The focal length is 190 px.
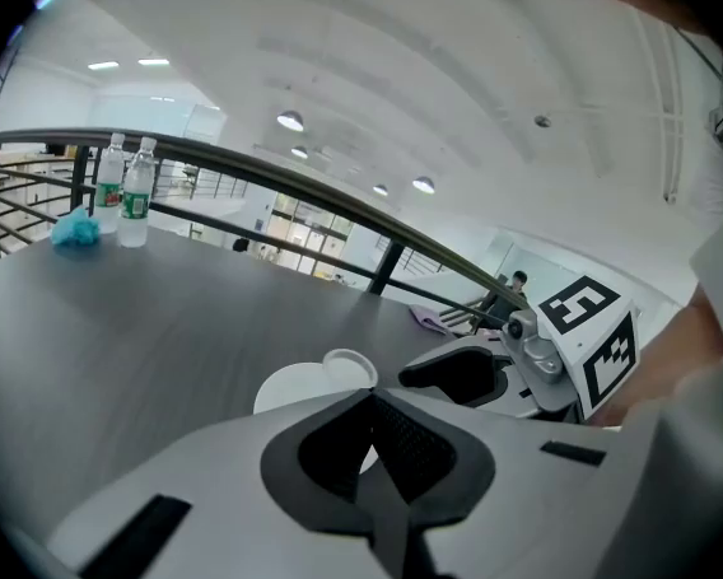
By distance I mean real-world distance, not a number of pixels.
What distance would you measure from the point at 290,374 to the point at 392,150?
623.4 centimetres

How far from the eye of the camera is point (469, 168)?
4011 mm

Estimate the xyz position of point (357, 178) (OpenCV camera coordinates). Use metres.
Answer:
(-0.198, -4.109, 6.551)

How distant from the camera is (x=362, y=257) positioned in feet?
23.440

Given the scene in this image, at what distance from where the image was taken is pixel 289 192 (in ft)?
1.845

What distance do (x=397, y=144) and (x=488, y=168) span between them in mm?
2432

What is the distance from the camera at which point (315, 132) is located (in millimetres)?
5019

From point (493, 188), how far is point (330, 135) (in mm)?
4883

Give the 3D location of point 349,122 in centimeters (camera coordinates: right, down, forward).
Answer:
(-38.0, -450.1, 423.2)

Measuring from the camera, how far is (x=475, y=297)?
3279 mm

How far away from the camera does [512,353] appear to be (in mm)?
144

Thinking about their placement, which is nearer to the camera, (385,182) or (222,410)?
(222,410)

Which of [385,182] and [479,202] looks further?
[385,182]

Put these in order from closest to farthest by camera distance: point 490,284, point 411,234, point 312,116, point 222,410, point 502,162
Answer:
1. point 222,410
2. point 411,234
3. point 490,284
4. point 502,162
5. point 312,116

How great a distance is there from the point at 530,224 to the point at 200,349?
4373 mm

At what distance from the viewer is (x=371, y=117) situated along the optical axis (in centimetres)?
377.4

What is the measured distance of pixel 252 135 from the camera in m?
4.890
